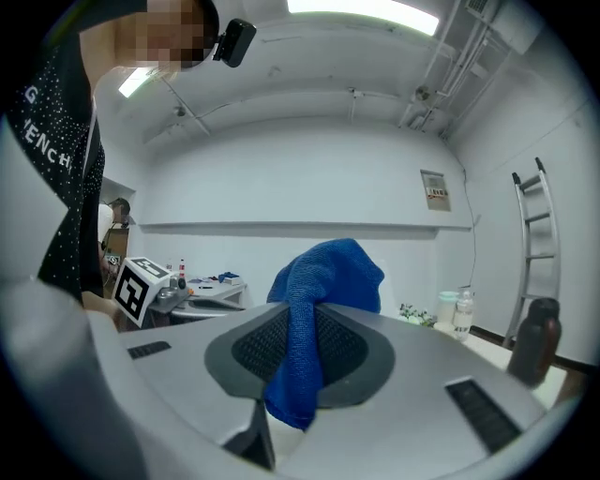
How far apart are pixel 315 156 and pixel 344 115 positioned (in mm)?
925

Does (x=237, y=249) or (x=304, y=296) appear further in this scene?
(x=237, y=249)

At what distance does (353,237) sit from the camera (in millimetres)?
1567

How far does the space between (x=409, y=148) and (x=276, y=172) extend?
1861 millimetres

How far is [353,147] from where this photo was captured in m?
1.589

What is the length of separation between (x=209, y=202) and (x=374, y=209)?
2.089 metres

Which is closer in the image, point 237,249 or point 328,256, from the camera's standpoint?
point 328,256

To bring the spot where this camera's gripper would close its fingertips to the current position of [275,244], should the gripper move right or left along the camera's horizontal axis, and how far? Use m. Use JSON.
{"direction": "left", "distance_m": 0.315}

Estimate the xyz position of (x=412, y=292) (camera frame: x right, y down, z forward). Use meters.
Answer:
(1.310, 0.686, 1.376)

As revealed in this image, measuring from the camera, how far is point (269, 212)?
1.585 metres

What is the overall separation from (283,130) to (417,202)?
2014 mm

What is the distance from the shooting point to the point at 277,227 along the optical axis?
169.5 cm

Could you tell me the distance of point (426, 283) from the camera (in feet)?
4.479

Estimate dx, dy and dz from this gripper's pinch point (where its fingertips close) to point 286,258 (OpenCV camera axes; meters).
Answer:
(-0.176, 0.211, 1.521)

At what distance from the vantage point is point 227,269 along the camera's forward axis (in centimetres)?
169.2

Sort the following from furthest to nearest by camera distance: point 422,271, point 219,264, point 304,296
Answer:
point 219,264 > point 422,271 > point 304,296

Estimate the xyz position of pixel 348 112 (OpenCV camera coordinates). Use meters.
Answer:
(0.674, -1.796, 1.638)

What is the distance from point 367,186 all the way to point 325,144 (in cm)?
76.9

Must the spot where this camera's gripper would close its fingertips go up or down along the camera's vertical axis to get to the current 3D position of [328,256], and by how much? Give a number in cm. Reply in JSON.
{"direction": "up", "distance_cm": 3.7}

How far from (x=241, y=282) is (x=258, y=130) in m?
2.183

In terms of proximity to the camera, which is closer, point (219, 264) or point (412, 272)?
point (412, 272)

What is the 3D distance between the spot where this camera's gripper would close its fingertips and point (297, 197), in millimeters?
1543

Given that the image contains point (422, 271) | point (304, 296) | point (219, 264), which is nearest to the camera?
point (304, 296)

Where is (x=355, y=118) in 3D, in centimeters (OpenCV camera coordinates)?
(79.0, -172.6, 166.7)

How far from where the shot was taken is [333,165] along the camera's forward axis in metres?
1.581

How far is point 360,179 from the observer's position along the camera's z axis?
1514 mm

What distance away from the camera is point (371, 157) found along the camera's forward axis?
1540 mm
